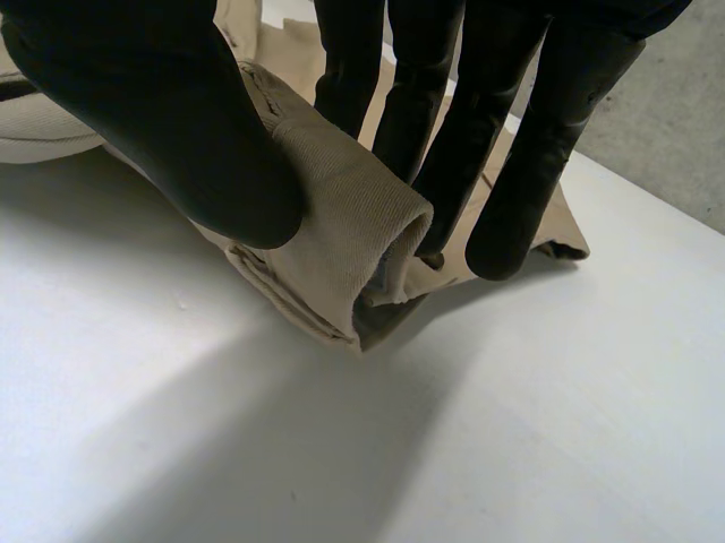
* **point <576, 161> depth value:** 0.610 m
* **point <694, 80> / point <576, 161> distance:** 0.158 m
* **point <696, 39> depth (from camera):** 0.532 m
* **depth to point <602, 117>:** 0.614 m
